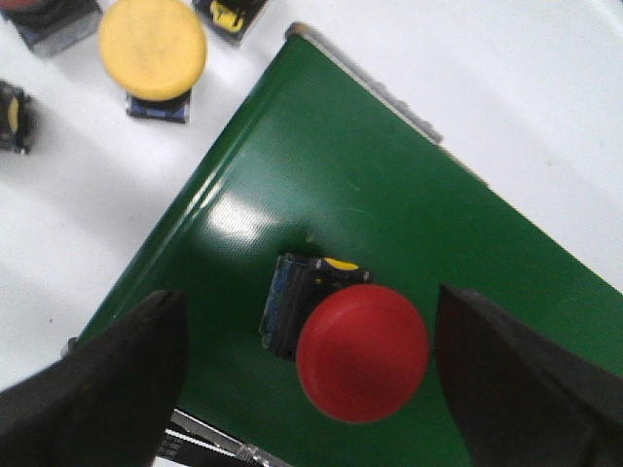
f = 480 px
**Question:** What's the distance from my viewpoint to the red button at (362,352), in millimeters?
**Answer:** 144 mm

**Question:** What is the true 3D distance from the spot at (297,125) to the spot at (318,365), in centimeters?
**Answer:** 10 cm

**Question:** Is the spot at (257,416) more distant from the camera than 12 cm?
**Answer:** yep

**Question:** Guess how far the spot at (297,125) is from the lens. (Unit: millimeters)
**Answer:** 195 mm

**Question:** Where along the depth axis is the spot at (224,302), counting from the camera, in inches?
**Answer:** 8 in

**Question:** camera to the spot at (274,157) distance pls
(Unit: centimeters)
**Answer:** 19 cm

